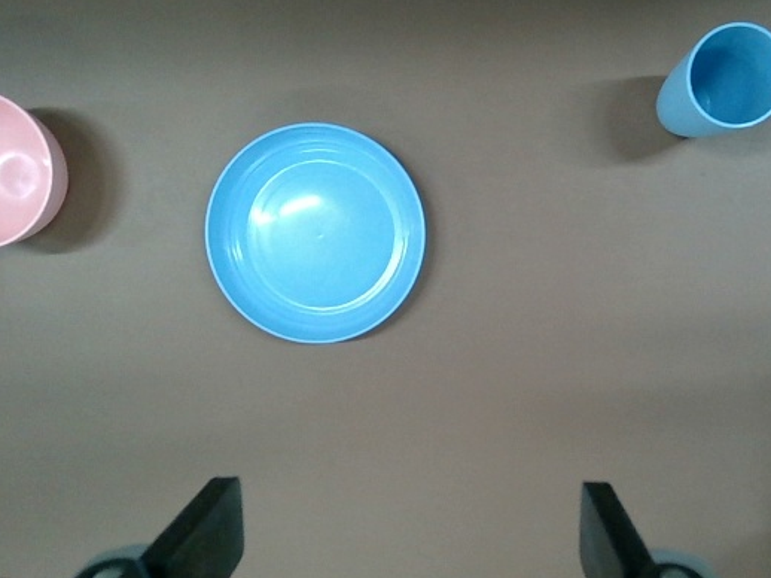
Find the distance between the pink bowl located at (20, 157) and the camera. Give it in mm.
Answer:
525 mm.
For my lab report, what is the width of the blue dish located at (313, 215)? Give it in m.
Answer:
0.198 m.
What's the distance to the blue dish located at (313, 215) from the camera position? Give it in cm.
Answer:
53.5 cm.
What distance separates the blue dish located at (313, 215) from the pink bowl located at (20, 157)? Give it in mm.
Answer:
274 mm.
